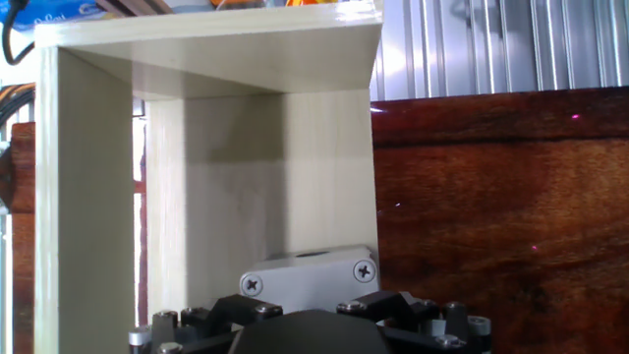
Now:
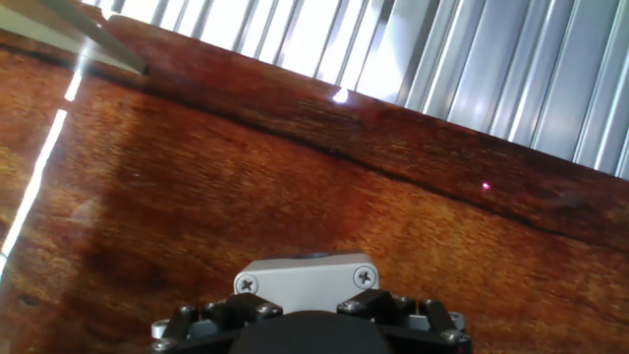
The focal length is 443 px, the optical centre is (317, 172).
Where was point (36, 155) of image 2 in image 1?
hidden
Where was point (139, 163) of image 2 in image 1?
[381, 196]
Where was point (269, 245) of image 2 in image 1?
[491, 216]
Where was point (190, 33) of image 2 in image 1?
[377, 98]
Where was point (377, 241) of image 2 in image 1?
[562, 186]
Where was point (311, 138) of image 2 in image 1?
[488, 135]
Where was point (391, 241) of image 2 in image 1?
[571, 182]
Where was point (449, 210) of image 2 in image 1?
[601, 147]
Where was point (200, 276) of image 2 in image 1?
[454, 253]
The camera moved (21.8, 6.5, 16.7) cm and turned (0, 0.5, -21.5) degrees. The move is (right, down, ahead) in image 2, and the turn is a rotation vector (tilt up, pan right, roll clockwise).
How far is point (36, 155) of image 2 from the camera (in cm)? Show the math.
Match in image 1: hidden, so can't triangulate
Depth ≈ 39.8 cm
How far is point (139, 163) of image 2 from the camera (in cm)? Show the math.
Match in image 1: (381, 196)
Lens distortion: small
With the camera's turn undone = (381, 196) rotated by (0, -0.5, 21.5) degrees = (364, 217)
Shift in x = 364 − 139 = 225 px
Pixels from centre = 364 − 317 = 47 px
Depth = (focal length × move right − pixels from centre × move ahead) / shift = (443 × 21.8 − 47 × 16.7) / 225 = (9657.4 − 784.9) / 225 = 8872.5 / 225 = 39.4 cm
